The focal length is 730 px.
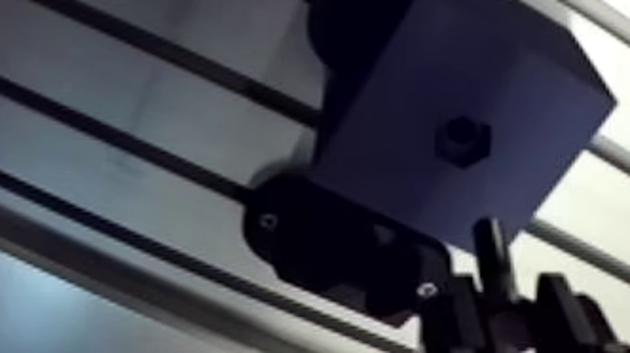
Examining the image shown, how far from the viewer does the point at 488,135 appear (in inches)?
9.09

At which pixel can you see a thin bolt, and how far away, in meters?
(492, 247), 0.189 meters

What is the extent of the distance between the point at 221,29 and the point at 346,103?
0.086 m

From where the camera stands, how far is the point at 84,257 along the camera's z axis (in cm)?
36.0

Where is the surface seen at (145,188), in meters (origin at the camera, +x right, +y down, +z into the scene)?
(-0.079, 0.005, 0.335)

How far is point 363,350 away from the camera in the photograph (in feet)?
1.235

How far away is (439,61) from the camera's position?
0.218 meters

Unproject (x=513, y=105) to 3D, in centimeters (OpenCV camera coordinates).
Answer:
(6.2, -2.3, 22.3)

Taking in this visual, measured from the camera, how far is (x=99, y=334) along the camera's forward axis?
0.369 m

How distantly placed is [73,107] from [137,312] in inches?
4.32

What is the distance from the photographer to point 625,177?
0.309 m

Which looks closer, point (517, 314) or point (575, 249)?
point (517, 314)

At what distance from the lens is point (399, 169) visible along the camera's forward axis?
23.8 centimetres

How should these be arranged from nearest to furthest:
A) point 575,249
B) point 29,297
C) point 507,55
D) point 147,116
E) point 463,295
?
point 463,295, point 507,55, point 147,116, point 575,249, point 29,297

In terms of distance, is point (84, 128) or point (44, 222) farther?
point (44, 222)

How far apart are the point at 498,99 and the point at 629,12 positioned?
0.311 ft

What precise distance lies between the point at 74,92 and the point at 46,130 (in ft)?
0.086

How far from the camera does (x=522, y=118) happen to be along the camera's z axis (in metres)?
0.225
